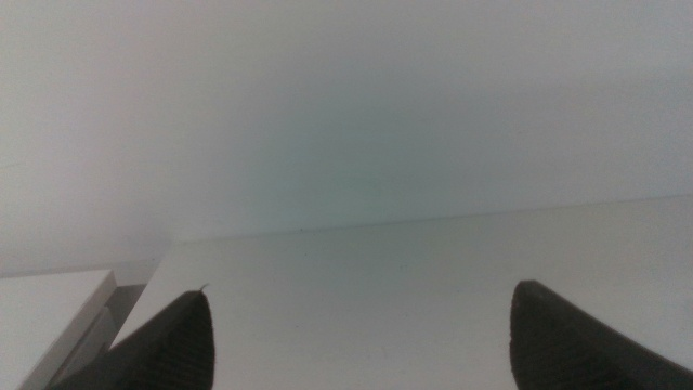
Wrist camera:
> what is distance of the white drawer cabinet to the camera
20.2 in
